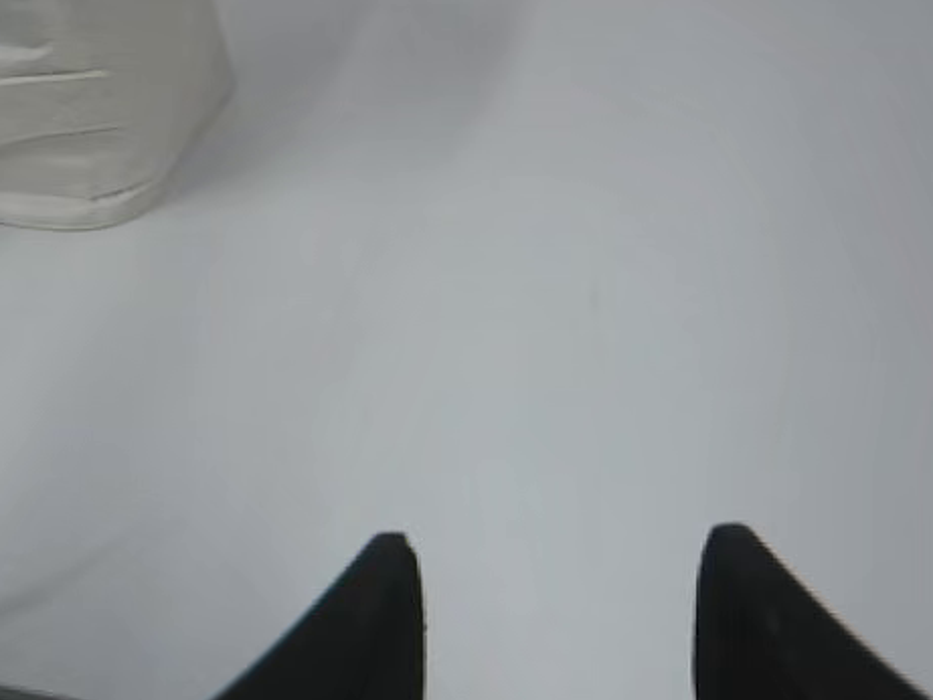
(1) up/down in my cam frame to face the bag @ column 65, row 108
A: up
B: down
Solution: A
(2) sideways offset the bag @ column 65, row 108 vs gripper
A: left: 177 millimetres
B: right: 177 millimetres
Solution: A
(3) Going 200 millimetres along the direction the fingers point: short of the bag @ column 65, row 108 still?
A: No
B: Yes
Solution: B
